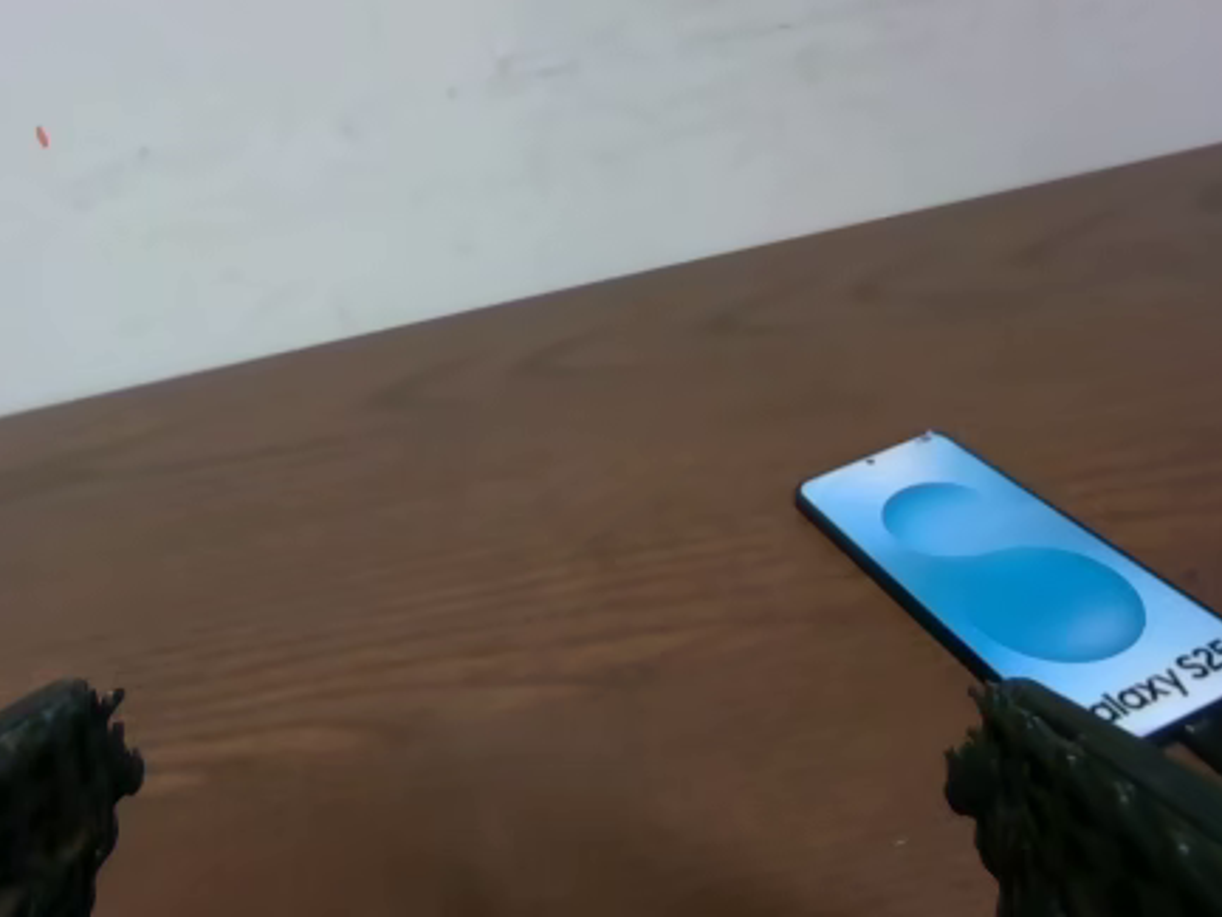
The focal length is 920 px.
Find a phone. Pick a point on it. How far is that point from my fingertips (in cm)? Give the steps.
Where the fingertips would meet: at (520, 735), depth ≈ 9.5 cm
Phone: at (1037, 602), depth ≈ 30.8 cm
Forward = object depth − fingertip depth = 30.8 − 9.5 = 21.3 cm
Right of the fingertips ≈ 17.2 cm
Down from the fingertips ≈ 3.1 cm
Total distance = √(forward² + right² + down²) = √(21.3² + 17.2² + 3.1²) = 27.6 cm
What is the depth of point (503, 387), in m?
0.519
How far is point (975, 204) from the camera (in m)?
0.630
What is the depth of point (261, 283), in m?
0.600
